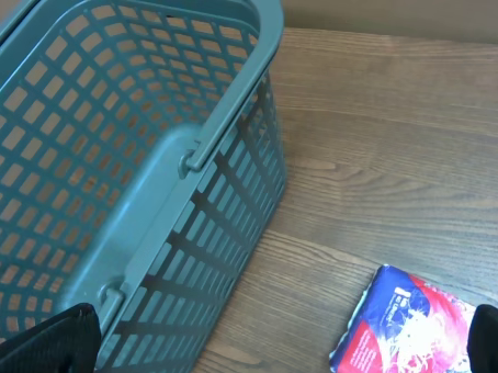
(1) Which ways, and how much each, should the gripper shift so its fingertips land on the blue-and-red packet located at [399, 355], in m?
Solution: 0.124 meters to the right, then 0.228 meters down, then 0.182 meters forward
